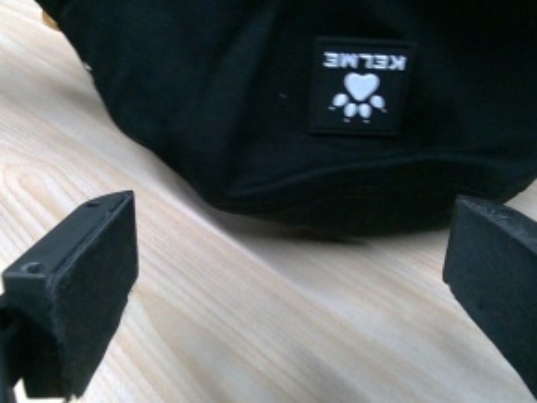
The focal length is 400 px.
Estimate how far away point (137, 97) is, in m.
0.157
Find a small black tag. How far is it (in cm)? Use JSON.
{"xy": [362, 67], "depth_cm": 12.8}
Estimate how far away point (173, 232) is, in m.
0.175
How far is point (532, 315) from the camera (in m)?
0.071
